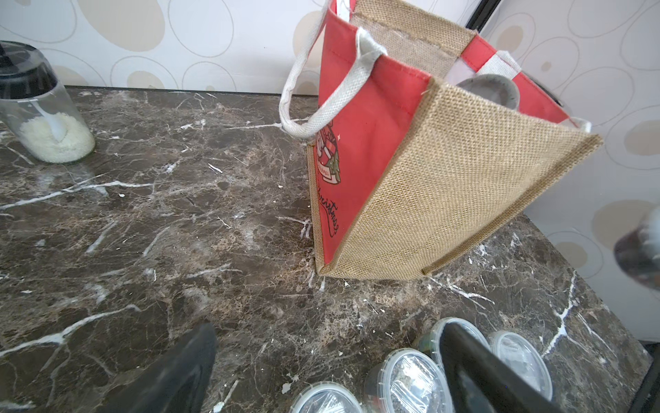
Prompt: Give me the side offset to the canvas bag near <429, 164>, measured from the fingertips.
Response: right: 8.2cm

Prompt: Please report the up or down distance, in the wrist camera image, between the gripper's pointing line and the canvas bag near <429, 164>.
Response: up: 3.3cm

Prompt: gripper pushed 8cm where it points... still short of the canvas bag near <429, 164>?
Response: yes

